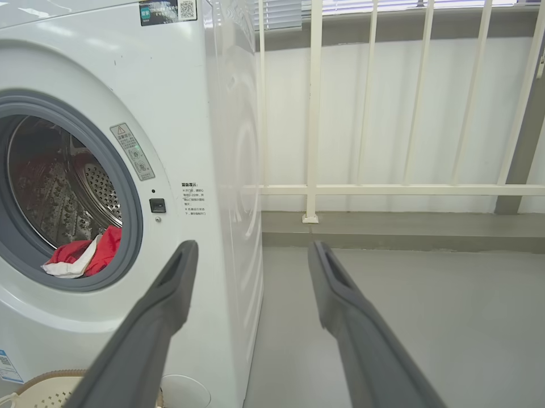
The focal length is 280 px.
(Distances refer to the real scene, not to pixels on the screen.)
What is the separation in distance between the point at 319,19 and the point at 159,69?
975 millimetres

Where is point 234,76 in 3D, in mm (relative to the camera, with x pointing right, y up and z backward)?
(-61, 197, -443)

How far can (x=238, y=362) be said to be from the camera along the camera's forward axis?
19.73 inches

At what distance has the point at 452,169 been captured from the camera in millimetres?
1318

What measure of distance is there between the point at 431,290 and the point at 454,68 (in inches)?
35.12

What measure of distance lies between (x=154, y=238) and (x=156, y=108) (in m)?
0.19

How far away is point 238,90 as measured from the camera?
1.543 feet

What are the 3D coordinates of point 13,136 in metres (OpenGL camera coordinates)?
(-0.476, 0.127, -0.466)

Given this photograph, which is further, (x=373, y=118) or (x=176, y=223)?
(x=373, y=118)

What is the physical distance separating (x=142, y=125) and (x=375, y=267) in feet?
3.32

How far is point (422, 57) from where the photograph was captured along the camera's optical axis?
44.61 inches

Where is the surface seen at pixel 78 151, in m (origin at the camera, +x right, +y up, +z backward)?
(-0.559, 0.155, -0.755)

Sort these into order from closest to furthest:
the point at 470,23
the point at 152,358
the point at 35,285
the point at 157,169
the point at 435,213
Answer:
the point at 152,358 → the point at 157,169 → the point at 35,285 → the point at 470,23 → the point at 435,213

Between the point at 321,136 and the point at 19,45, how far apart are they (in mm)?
1152

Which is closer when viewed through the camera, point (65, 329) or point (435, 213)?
point (65, 329)

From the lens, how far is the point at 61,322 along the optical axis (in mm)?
479

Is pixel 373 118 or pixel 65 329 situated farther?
pixel 373 118

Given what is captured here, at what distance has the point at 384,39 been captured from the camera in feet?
3.97

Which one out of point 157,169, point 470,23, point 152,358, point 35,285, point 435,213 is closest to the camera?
point 152,358

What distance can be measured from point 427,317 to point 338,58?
104.9cm

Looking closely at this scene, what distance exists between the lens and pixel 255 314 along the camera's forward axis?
728mm

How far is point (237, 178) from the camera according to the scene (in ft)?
1.61

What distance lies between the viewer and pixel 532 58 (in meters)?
1.09
